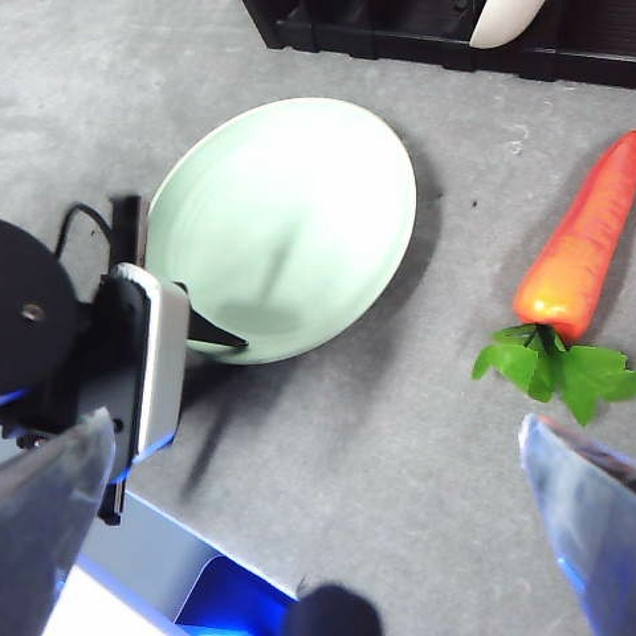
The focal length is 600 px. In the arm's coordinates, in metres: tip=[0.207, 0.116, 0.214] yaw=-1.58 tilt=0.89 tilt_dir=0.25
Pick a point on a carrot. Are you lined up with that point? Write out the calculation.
Carrot: at (577, 253)
Where the gripper would land, going straight down: (436, 545)
Gap right in the image ≈ 0.089 m
Gap up in the image ≈ 0.136 m
Image right, in the arm's axes = (cos(yaw), sin(yaw)) = (cos(-1.58), sin(-1.58)) = (-0.009, -1.000)
Image up, in the arm's axes = (-sin(yaw), cos(yaw)) = (1.000, -0.009)
Move = gap right · image right + gap up · image up = 0.089 · (-0.009, -1.000) + 0.136 · (1.000, -0.009) = (0.135, -0.090) m
Target = tip + move = (0.207, 0.116) + (0.135, -0.090) = (0.342, 0.026) m
Distance to move = √(0.135² + (-0.090)²) = 0.162 m
Lined up (within 0.02 m)? 0.162 ≥ 0.02, so no
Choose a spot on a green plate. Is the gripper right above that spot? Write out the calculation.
Green plate: at (286, 225)
Where the gripper would land, going straight down: (436, 545)
Gap right in the image ≈ -0.085 m
Gap up in the image ≈ 0.211 m
Image right, in the arm's axes = (cos(yaw), sin(yaw)) = (cos(-1.58), sin(-1.58)) = (-0.009, -1.000)
Image up, in the arm's axes = (-sin(yaw), cos(yaw)) = (1.000, -0.009)
Move = gap right · image right + gap up · image up = -0.085 · (-0.009, -1.000) + 0.211 · (1.000, -0.009) = (0.212, 0.083) m
Target = tip + move = (0.207, 0.116) + (0.212, 0.083) = (0.419, 0.199) m
Distance to move = √(0.212² + 0.083²) = 0.228 m
Lined up (within 0.02 m)? 0.228 ≥ 0.02, so no
